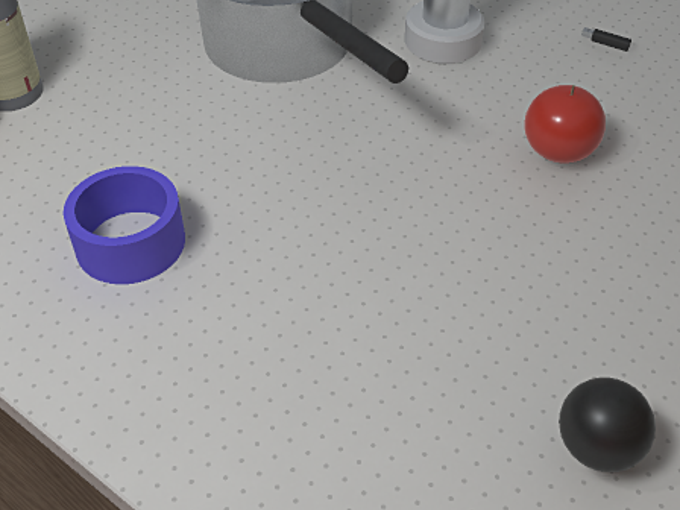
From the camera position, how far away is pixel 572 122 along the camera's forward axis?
787 mm

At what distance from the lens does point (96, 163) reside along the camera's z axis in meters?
0.839

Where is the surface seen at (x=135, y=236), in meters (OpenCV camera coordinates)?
(-0.164, -0.015, 0.709)

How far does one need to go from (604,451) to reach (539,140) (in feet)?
1.063

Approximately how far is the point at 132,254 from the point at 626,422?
1.296 ft

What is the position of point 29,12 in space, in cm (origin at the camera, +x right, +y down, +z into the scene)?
(-36.0, -28.1, 101.2)

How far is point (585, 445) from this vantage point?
0.589 meters

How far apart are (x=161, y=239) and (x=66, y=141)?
0.209 metres

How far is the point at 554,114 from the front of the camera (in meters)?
0.791

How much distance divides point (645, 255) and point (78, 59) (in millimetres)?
619

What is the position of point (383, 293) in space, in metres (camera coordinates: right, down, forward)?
(0.036, 0.032, 0.731)

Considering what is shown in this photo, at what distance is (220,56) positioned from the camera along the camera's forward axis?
3.031ft

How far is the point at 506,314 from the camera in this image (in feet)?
2.347

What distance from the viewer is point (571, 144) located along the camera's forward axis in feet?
2.607

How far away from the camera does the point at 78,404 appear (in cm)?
66.0

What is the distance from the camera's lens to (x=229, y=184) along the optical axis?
32.23 inches
